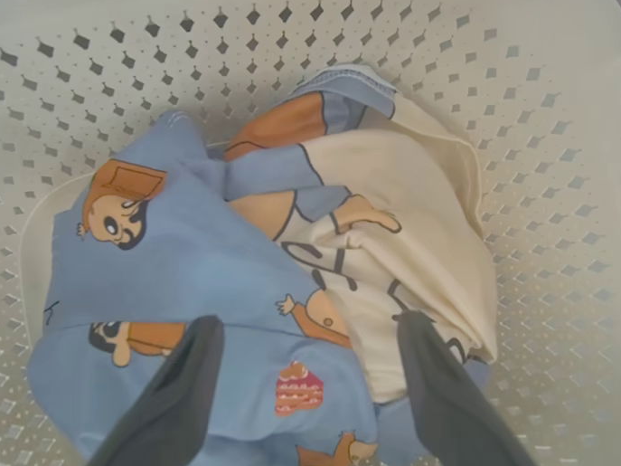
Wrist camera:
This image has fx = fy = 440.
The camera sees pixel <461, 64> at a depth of 0.194 meters.
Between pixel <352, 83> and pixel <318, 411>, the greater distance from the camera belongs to pixel <352, 83>.
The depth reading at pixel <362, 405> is 0.154 meters.
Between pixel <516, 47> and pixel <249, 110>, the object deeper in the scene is pixel <249, 110>.
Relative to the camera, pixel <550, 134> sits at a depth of 0.184 meters.
